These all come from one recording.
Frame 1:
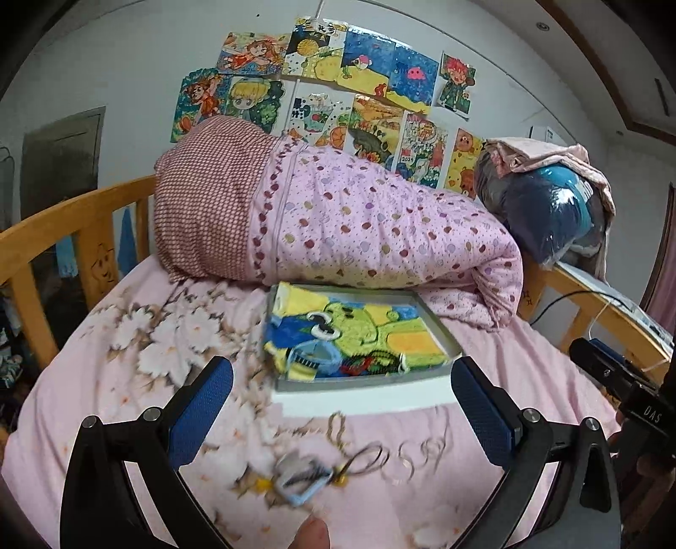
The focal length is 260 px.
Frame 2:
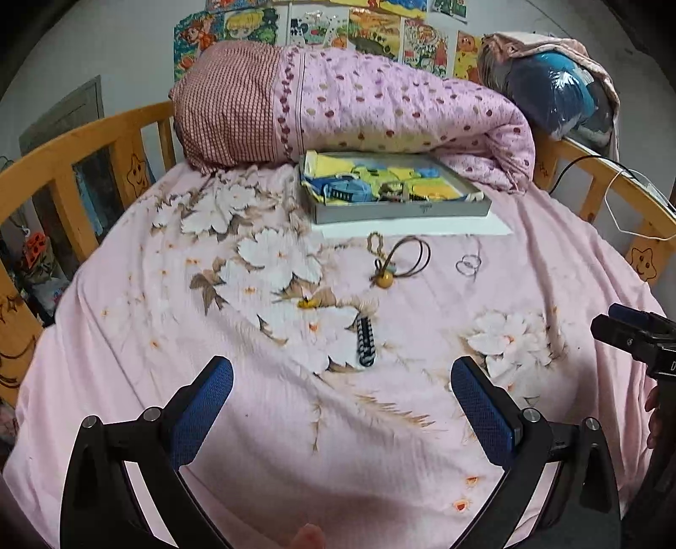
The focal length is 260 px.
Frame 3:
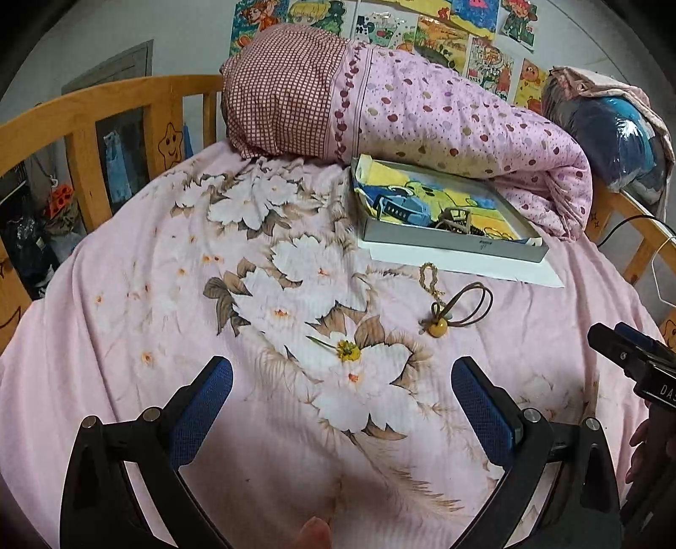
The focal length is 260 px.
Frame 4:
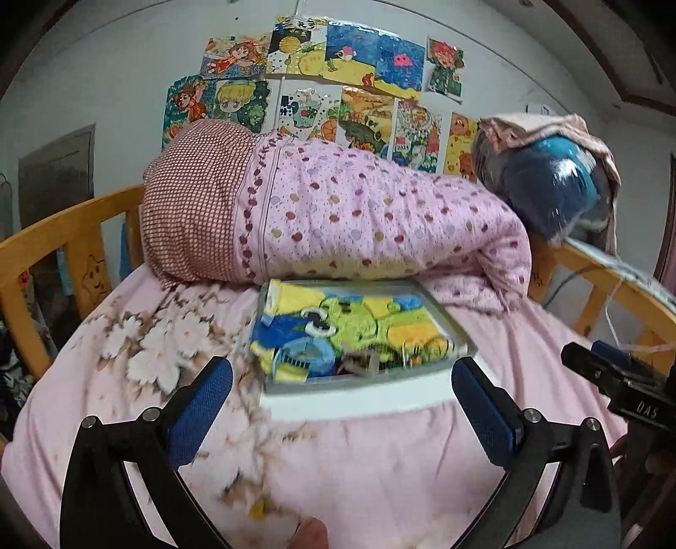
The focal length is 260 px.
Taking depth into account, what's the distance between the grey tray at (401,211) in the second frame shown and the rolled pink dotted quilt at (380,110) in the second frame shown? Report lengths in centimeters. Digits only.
26.4
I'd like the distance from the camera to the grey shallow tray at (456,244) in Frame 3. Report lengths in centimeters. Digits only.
34.2
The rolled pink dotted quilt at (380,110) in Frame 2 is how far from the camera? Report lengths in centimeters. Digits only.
46.3
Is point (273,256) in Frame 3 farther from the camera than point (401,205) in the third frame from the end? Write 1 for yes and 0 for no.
0
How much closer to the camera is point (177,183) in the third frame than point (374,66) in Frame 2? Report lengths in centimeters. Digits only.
15.1
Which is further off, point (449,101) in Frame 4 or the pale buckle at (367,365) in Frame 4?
point (449,101) in Frame 4
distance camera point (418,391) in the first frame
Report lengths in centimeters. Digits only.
39.3
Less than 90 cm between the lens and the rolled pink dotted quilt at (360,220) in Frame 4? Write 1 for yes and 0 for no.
1
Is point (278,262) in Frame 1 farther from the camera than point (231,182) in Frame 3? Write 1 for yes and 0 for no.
1
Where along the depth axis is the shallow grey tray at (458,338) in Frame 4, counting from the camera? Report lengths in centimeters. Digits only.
44.7
